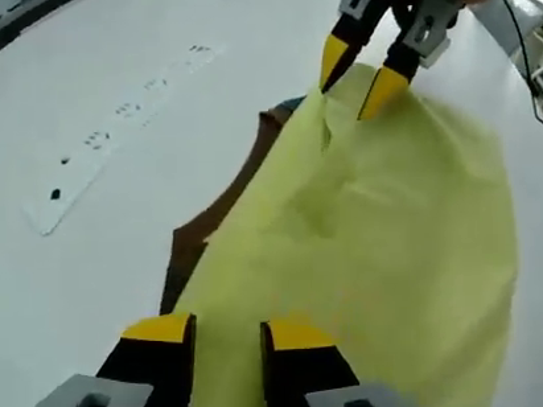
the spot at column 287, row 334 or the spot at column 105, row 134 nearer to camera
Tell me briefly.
Looks like the spot at column 287, row 334.

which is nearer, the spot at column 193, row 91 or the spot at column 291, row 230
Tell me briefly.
Looks like the spot at column 291, row 230.

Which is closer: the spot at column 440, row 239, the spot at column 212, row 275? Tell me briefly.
Looks like the spot at column 212, row 275.

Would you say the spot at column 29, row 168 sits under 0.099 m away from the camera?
no

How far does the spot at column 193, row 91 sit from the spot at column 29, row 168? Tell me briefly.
~0.169 m

